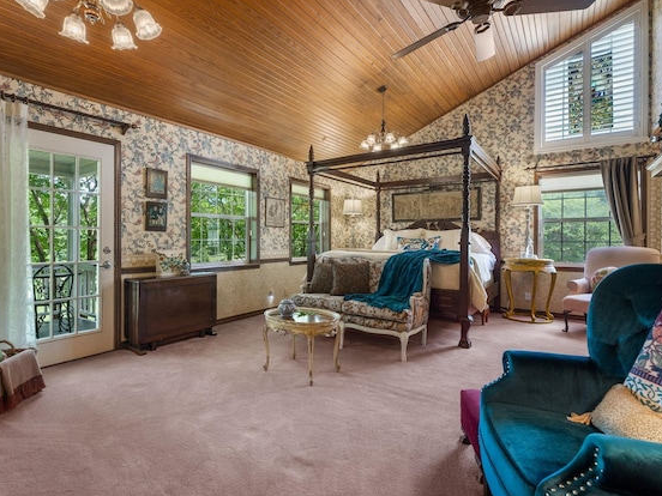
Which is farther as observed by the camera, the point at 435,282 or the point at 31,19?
the point at 435,282

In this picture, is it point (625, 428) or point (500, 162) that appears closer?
point (625, 428)

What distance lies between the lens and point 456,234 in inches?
215

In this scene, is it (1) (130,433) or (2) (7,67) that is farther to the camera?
(2) (7,67)

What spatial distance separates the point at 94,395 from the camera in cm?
241

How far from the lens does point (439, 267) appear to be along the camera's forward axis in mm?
3932

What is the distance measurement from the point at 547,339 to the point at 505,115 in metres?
3.49

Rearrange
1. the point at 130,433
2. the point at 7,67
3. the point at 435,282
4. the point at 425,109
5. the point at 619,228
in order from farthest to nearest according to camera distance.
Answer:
the point at 425,109, the point at 619,228, the point at 435,282, the point at 7,67, the point at 130,433

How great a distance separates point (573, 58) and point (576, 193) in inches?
75.9

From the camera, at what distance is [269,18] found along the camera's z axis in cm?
282

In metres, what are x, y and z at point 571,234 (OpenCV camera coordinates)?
(3.47, -0.20, 5.23)

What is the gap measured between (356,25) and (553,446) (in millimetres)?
3443

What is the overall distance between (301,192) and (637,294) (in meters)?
4.97

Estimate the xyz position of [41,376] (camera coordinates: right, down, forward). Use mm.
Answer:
(-2124, 943, 2458)

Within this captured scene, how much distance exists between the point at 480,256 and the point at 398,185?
2157 mm

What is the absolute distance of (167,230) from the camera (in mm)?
3932

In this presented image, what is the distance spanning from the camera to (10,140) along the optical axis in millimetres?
2647

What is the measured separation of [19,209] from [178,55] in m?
1.82

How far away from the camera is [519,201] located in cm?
502

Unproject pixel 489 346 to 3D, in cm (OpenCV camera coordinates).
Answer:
(165, 103, 373)

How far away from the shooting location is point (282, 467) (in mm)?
1698

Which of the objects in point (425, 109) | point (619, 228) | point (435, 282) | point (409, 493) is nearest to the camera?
point (409, 493)

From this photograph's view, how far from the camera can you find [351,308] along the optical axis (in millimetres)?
3471
